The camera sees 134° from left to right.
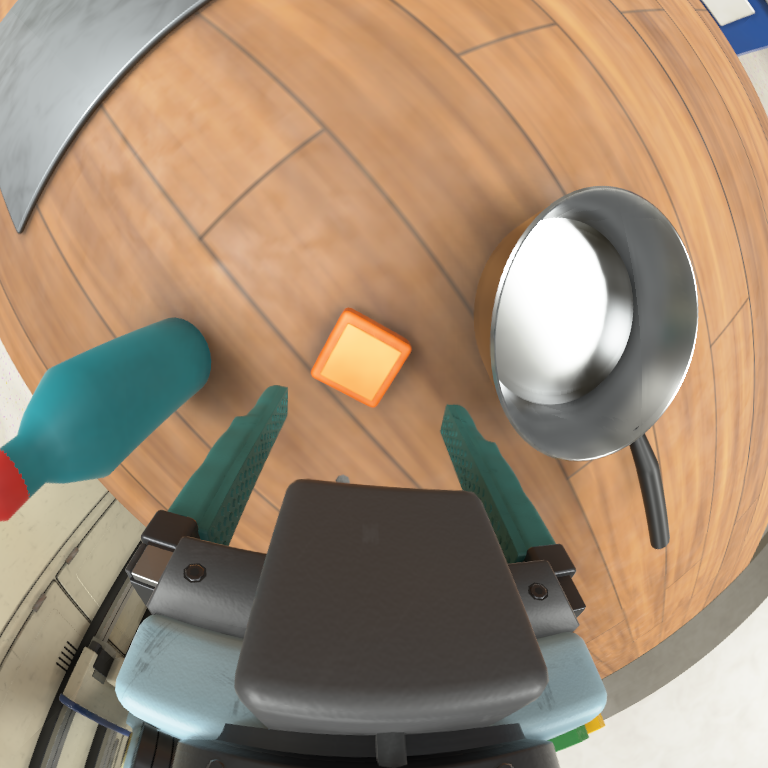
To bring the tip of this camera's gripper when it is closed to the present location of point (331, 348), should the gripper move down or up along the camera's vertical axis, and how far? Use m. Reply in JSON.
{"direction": "up", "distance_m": 0.036}

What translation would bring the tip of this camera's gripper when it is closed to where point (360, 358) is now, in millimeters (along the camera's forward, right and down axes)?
(42, -6, -30)

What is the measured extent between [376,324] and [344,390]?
49mm

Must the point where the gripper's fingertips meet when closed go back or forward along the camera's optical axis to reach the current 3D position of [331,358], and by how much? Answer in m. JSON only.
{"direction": "forward", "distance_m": 0.042}

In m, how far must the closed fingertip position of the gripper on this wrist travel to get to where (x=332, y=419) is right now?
0.092

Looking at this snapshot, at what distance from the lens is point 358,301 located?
0.221 meters

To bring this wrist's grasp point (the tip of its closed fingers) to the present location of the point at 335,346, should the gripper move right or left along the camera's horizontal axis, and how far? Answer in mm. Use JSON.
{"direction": "left", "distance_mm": 22}

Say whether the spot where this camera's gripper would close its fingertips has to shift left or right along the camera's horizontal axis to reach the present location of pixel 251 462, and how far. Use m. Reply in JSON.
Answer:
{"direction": "left", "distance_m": 0.037}

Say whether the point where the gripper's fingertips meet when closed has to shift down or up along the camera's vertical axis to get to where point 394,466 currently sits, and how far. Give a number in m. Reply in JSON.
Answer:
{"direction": "down", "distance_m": 0.056}

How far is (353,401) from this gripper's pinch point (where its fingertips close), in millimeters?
81

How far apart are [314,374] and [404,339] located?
0.214ft

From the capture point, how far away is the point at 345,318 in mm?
204

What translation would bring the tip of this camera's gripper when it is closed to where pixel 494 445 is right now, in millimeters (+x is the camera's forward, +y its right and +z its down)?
(-37, 56, 12)

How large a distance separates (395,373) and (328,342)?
1.92 inches

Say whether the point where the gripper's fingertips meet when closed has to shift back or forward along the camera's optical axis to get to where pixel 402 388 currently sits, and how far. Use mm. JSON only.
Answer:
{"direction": "forward", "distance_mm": 78}

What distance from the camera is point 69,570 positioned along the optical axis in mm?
262

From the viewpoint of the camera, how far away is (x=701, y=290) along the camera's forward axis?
0.220 meters

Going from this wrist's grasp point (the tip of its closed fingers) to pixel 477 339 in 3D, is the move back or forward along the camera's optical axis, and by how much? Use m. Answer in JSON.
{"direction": "forward", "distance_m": 0.049}

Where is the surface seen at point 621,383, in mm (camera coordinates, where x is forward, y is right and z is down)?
(229, 202, 0)

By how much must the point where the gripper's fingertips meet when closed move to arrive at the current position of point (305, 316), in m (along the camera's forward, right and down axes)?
(0.055, -0.046, -0.061)
